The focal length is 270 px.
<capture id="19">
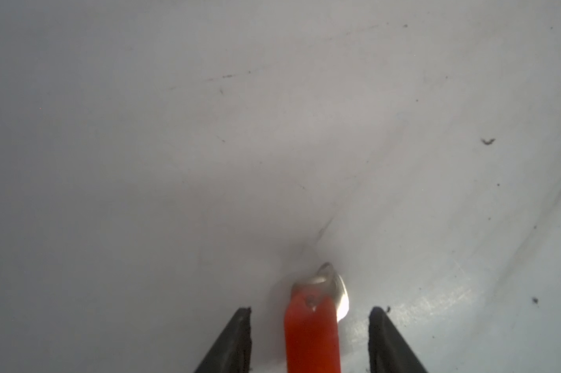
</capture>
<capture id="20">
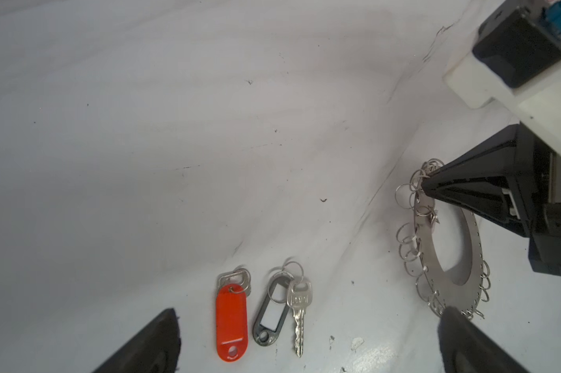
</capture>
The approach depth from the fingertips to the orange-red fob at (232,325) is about 6.6 cm.
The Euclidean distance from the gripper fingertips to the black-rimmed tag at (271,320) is 13.1 cm.
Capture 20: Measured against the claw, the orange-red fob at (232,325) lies left.
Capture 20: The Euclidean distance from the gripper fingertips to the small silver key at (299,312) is 13.5 cm.
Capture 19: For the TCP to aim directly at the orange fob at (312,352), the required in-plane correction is 0.2 cm to the right and 2.1 cm down.
